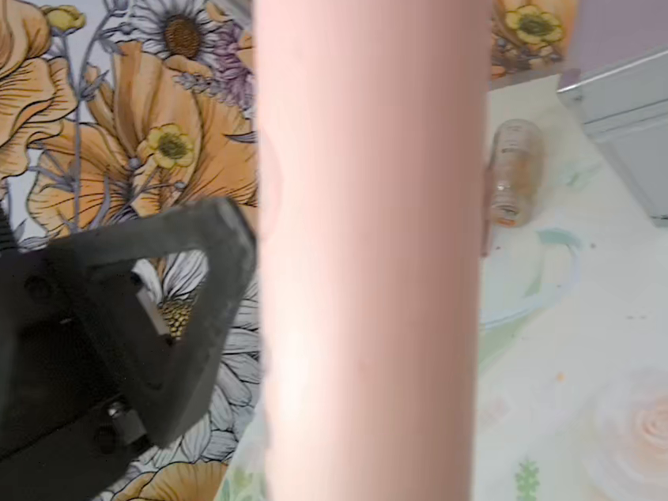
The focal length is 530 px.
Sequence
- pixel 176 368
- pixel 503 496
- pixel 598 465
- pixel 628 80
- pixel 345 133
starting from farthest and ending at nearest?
pixel 503 496 > pixel 598 465 > pixel 628 80 > pixel 176 368 > pixel 345 133

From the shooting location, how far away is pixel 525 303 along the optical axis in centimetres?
48.4

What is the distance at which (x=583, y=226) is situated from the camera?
1.549ft

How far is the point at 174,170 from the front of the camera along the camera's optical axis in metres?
0.75

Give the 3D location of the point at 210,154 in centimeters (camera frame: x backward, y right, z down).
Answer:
(-77.2, -17.3, -12.5)

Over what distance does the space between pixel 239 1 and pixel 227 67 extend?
0.09 metres

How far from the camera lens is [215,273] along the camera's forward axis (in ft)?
0.41

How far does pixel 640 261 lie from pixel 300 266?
0.44 m

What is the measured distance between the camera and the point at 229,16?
0.76 metres

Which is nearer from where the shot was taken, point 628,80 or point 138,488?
point 628,80

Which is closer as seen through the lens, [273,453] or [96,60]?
[273,453]

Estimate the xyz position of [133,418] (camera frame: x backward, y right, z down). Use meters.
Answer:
(-0.155, -0.057, 0.045)

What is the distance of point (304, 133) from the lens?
0.175ft

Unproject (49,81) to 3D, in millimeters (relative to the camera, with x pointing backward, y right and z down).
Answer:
(-677, -345, -190)

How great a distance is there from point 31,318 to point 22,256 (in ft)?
0.06

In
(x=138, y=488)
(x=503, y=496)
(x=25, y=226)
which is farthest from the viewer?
(x=138, y=488)

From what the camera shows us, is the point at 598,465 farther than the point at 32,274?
Yes

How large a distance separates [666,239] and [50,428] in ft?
1.42

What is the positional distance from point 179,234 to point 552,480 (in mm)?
375

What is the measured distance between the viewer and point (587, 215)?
47.4 centimetres

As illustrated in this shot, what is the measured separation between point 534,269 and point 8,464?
17.82 inches

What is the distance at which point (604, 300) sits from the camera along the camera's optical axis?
1.396ft

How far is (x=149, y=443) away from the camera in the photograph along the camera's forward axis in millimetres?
157
